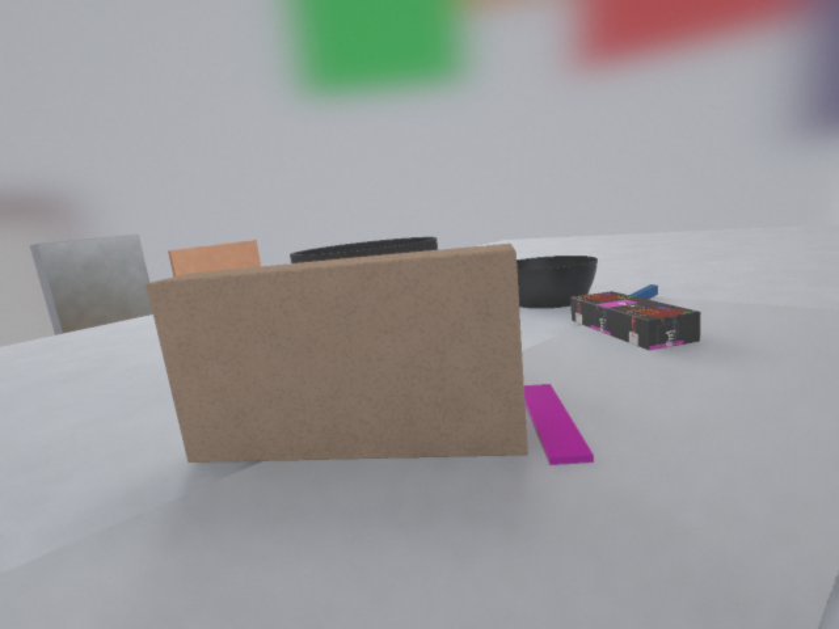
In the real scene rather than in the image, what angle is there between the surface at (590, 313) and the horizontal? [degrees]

about 90°

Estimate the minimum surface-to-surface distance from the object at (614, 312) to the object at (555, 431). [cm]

about 10.2 cm

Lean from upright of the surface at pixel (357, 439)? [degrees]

about 0°

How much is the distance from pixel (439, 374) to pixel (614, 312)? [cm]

about 22.3 cm

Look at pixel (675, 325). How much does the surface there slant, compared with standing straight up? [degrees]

about 0°

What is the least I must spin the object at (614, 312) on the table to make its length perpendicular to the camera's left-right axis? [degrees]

about 11°

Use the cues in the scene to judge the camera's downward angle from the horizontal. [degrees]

about 12°

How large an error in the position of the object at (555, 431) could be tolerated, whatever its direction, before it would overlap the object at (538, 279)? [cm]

about 22.7 cm

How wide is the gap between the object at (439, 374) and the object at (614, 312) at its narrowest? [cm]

about 14.8 cm

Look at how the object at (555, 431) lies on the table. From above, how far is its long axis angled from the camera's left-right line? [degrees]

about 87°

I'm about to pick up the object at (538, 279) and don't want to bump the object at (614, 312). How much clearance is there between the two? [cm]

about 5.4 cm

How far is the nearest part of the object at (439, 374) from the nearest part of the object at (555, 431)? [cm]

about 0.5 cm

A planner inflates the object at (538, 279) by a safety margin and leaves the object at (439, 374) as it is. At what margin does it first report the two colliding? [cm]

about 27.2 cm

